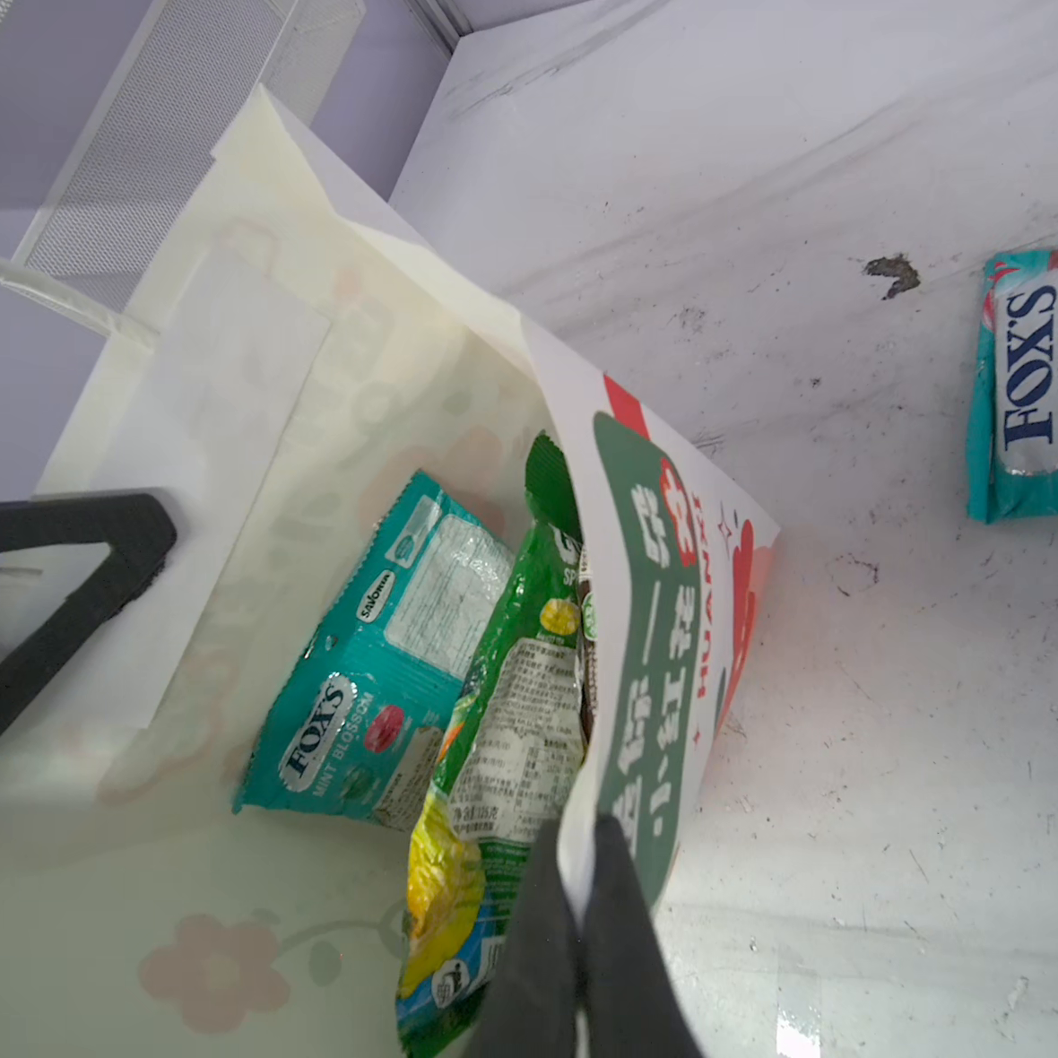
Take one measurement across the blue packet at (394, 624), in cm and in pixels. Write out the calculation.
True span ≈ 13.0 cm
Endpoints: (324, 814), (444, 493)
Span in pixels = √((444 - 324)² + (814 - 493)²) = 343 px
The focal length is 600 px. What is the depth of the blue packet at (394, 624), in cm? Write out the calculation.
Depth = focal length · true span / span in pixels = 600 · 13.0 / 343 = 22.7 cm
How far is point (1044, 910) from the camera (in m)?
0.24
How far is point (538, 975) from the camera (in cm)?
6.4
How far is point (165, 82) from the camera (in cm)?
49.4
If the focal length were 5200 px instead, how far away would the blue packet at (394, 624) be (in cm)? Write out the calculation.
Depth = focal length · true span / span in pixels = 5200 · 13.0 / 343 = 197.1 cm
